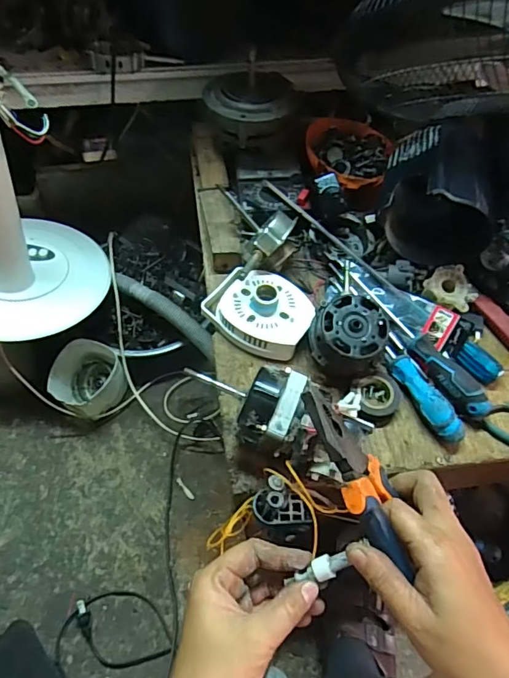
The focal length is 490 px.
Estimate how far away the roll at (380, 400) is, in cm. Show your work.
Edge pixels: (380, 374), (380, 426)
Physical size ≈ 6.0 cm
Size in pixels = 426 - 374 = 52 px
Depth = focal length × physical size / size in pixels = 490 × 6.0 / 52 = 56.5 cm
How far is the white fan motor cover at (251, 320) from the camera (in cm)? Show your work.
Edge pixels: (205, 298), (294, 354)
Physical size ≈ 13.1 cm
Size in pixels = √((294 - 205)² + (354 - 298)²) = 105 px
Depth = focal length × physical size / size in pixels = 490 × 13.1 / 105 = 61.1 cm
